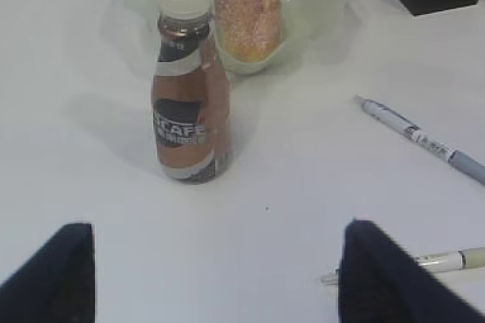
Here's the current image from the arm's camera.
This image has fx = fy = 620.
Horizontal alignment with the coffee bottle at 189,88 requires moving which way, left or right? left
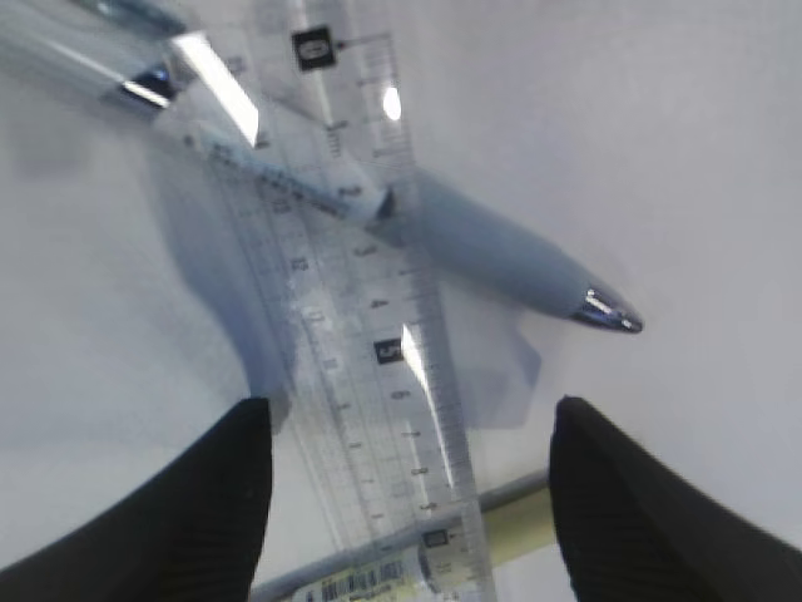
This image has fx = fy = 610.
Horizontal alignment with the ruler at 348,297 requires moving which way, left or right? left
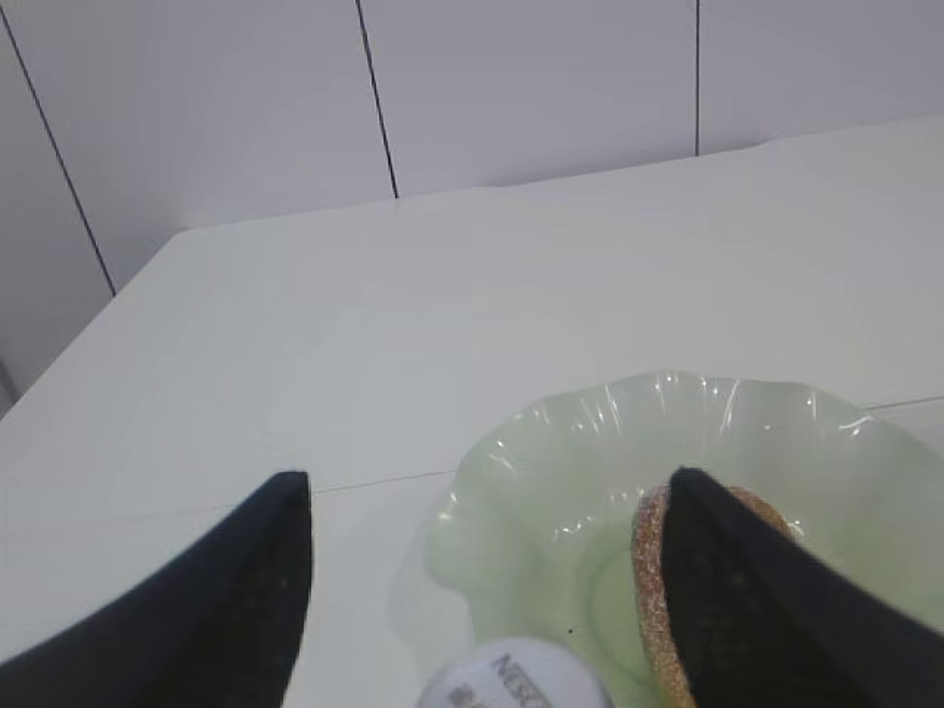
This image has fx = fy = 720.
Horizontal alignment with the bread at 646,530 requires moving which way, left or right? right
